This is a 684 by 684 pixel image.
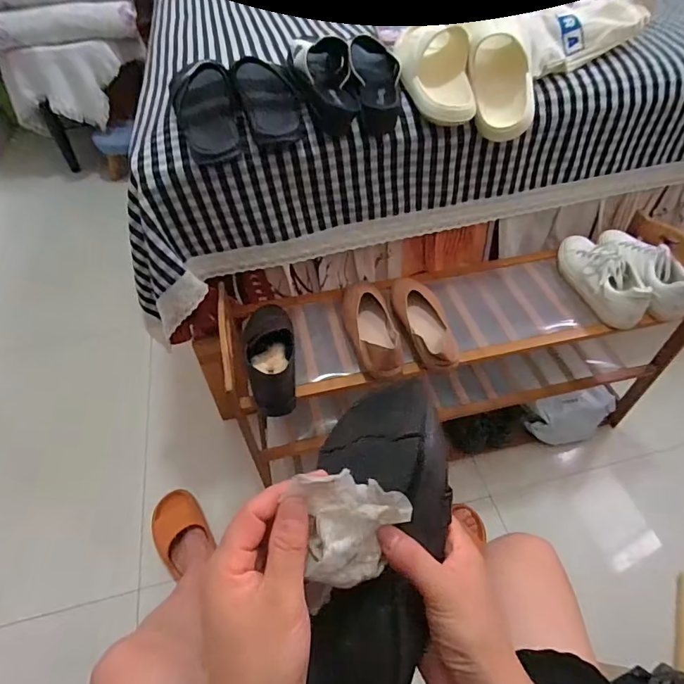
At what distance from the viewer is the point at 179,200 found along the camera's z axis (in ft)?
2.391

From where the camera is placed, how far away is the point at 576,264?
86.8 centimetres

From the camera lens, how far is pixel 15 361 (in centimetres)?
163.8

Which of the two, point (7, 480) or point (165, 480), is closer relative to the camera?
point (165, 480)

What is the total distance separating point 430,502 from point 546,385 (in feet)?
2.479

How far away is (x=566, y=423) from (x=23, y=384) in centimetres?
182.0

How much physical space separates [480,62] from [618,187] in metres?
0.442

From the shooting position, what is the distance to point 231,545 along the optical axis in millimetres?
253

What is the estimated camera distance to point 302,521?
0.865 ft

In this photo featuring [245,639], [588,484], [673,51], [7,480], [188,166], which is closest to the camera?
[245,639]

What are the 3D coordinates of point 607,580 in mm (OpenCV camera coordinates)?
(564, 507, 947)

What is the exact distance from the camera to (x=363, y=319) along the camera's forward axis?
81.5 cm

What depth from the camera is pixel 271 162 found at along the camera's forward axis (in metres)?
0.725

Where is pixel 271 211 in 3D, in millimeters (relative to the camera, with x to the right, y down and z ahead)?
(-123, -226, 772)

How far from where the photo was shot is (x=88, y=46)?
65.90 inches

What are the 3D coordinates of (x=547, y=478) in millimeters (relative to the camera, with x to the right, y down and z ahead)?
(486, 323, 1052)

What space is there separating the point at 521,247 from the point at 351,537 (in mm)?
904

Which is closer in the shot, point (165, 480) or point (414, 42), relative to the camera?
point (414, 42)

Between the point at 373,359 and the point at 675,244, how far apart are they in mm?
677

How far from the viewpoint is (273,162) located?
0.724 m

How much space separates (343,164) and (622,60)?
0.551 m

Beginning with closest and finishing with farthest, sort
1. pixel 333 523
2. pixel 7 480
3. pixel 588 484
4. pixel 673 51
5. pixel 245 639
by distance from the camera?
1. pixel 245 639
2. pixel 333 523
3. pixel 673 51
4. pixel 588 484
5. pixel 7 480

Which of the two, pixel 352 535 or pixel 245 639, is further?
pixel 352 535
